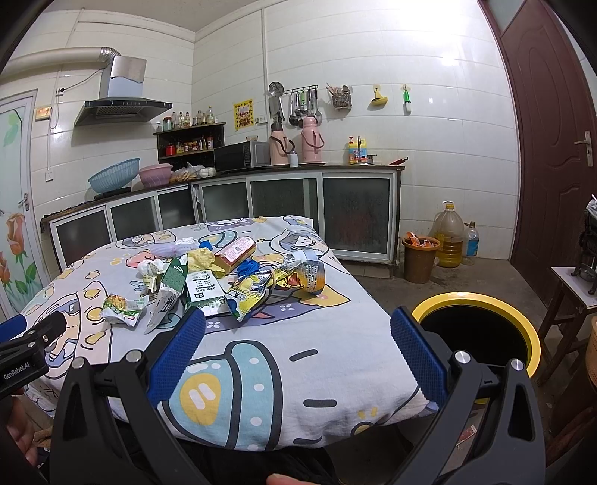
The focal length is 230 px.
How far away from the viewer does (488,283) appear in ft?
3.949

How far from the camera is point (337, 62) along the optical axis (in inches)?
62.09

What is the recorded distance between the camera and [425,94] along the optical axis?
1394 mm

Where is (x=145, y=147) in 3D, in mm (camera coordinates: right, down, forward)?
(-1666, -1033, 1929)

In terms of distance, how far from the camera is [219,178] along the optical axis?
178.9 centimetres

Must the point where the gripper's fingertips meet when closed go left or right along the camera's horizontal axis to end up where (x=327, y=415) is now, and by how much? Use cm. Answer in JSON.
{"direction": "right", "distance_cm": 2.5}

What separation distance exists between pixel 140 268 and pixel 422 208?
1.934 meters

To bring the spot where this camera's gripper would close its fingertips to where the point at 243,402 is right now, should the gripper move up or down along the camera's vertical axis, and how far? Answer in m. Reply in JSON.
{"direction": "down", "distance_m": 0.115}

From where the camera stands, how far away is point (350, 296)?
1.155ft

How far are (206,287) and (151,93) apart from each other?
8.943 ft

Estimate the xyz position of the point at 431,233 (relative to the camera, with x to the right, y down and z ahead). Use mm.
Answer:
(1113, -74, 1696)

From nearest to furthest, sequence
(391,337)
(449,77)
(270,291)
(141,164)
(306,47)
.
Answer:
(391,337)
(270,291)
(449,77)
(306,47)
(141,164)

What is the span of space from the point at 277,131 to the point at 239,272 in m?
1.745

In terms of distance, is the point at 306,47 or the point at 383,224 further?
the point at 306,47

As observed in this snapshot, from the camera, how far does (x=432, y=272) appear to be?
148.0 cm

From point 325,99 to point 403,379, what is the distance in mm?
2114

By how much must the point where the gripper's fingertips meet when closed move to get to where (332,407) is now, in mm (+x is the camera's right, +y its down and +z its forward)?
(29, 116, 40)

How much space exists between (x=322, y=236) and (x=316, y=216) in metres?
0.143

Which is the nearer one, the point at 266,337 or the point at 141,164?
the point at 266,337

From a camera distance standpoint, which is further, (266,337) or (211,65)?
(211,65)

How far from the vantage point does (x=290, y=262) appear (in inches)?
13.91

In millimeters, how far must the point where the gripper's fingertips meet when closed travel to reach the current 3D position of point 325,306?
212

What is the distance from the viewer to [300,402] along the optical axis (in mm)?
176

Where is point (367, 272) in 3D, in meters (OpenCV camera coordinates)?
(0.472, 0.207, 1.531)

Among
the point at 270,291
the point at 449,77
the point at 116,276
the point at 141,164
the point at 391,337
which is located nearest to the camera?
the point at 391,337

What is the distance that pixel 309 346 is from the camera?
243mm

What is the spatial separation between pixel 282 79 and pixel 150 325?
2.313 metres
